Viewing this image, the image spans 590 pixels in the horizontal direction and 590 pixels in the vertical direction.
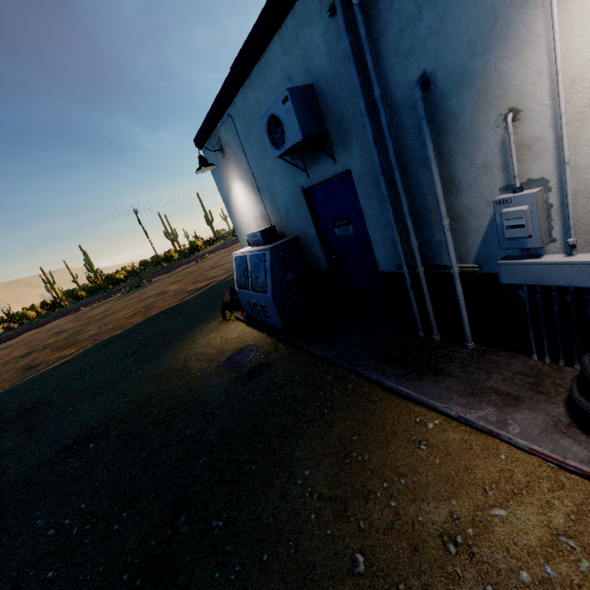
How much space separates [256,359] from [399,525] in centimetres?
339

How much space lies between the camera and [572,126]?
75.4 inches

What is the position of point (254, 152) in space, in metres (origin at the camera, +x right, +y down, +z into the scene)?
(-0.72, -2.54, 5.27)

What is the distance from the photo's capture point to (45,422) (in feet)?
21.0

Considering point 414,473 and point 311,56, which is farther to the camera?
point 311,56

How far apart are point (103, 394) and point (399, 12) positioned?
7.99 meters

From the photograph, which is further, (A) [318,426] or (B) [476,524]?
(A) [318,426]

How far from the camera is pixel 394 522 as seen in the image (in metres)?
1.98

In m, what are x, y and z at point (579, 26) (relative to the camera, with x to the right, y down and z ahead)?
(1.65, -1.56, 1.72)

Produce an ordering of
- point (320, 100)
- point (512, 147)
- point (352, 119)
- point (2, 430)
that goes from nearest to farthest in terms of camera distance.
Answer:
point (512, 147) → point (352, 119) → point (320, 100) → point (2, 430)

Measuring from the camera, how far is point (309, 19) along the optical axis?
316 cm

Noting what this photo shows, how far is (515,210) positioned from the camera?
7.38ft

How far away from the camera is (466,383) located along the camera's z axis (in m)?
2.75

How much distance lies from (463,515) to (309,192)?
4.15m

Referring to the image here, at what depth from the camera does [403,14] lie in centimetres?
242

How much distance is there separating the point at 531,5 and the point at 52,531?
616cm

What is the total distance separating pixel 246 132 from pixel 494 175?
418 centimetres

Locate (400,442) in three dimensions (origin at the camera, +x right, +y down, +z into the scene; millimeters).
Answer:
(902, 1256, 2520)

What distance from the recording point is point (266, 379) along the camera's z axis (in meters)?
4.30

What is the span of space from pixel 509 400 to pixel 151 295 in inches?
776

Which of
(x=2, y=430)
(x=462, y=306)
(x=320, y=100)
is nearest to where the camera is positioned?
(x=462, y=306)

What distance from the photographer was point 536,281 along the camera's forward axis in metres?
2.35

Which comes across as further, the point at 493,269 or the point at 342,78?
the point at 342,78
